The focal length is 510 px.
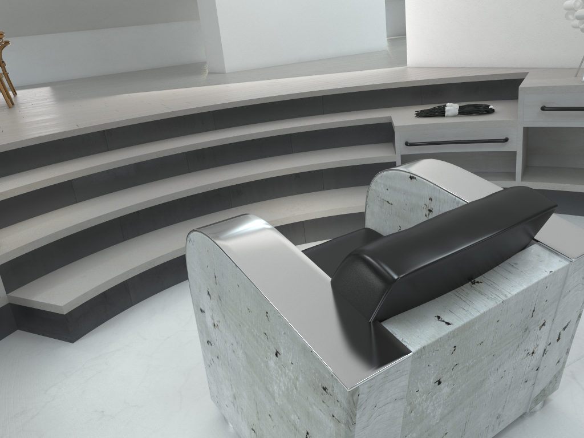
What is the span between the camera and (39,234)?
2331 mm

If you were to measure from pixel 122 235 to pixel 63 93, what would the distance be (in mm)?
4421

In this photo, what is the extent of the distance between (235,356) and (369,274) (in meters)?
0.52

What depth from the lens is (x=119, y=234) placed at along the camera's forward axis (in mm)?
2587

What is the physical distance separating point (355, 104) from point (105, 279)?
7.03 feet

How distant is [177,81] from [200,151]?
335 cm

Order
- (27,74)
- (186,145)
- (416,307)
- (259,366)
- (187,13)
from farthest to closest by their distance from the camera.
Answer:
(187,13) > (27,74) > (186,145) > (259,366) > (416,307)

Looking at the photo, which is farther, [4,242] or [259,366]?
[4,242]

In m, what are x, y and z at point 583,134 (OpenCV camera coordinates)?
(1.65, -0.39, 2.87)

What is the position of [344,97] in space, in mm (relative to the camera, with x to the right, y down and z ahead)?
(369, -750, 3578)

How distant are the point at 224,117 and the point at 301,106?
0.55 metres

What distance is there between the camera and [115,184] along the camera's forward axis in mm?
2888

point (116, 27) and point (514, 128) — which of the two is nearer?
point (514, 128)

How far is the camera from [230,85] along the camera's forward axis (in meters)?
4.71

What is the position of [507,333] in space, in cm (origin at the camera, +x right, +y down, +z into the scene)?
(48, 29, 112)

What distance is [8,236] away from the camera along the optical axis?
7.68ft

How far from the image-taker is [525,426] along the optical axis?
4.58ft

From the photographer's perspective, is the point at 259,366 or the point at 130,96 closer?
the point at 259,366

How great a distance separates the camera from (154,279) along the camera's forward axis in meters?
2.37

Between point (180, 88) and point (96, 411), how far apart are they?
387 centimetres

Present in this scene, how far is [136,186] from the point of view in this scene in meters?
2.95

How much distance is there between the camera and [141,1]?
1014cm

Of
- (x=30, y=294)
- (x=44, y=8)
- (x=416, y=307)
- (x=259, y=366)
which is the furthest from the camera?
(x=44, y=8)
